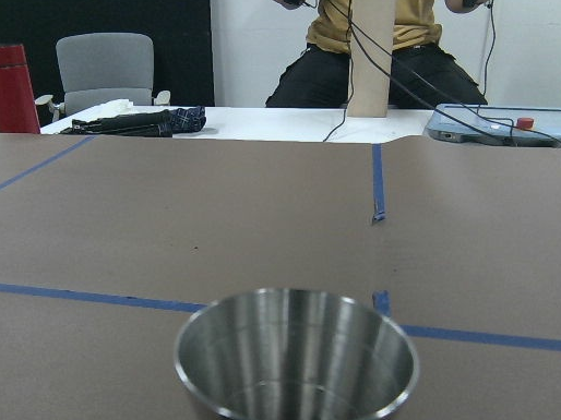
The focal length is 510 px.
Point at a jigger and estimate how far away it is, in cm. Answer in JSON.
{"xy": [297, 376], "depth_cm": 21.2}
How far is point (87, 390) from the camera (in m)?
0.27
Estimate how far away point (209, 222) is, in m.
0.46
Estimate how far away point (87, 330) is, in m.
0.32
